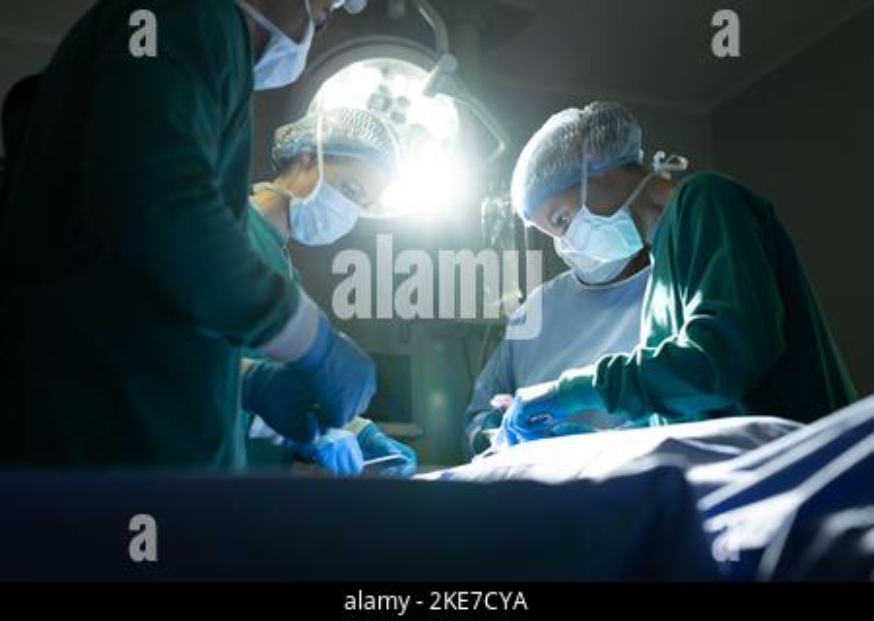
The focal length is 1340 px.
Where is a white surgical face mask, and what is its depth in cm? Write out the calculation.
Position in the image: (606, 233)
Edges: (575, 272), (674, 156)
Apparent size = sqrt((674 - 575)^2 + (272 - 156)^2) = 153 px
True size: about 24.7 cm
Distance = focal length * true size / apparent size = 1340 * 24.7 / 153 = 216.3 cm
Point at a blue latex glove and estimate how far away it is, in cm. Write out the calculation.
Position in the image: (336, 377)
Edges: (323, 313), (346, 422)
Apparent size = sqrt((346 - 323)^2 + (422 - 313)^2) = 111 px
True size: about 13.4 cm
Distance = focal length * true size / apparent size = 1340 * 13.4 / 111 = 161.8 cm
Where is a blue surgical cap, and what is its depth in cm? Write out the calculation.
Position in the image: (570, 150)
Edges: (511, 191), (634, 117)
Apparent size = sqrt((634 - 511)^2 + (191 - 117)^2) = 144 px
True size: about 22.9 cm
Distance = focal length * true size / apparent size = 1340 * 22.9 / 144 = 213.1 cm
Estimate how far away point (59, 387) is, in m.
1.45
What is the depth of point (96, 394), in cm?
145.1
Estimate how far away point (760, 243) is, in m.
1.85
